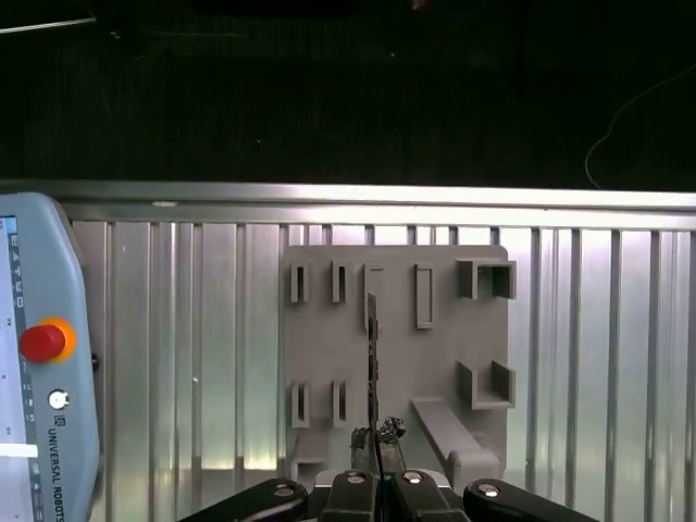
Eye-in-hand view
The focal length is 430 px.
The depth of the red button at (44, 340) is 33.3 centimeters.
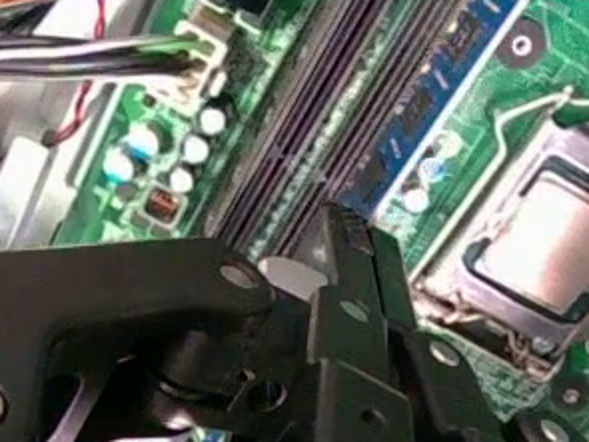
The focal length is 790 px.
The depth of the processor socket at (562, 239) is 21.0 centimeters.
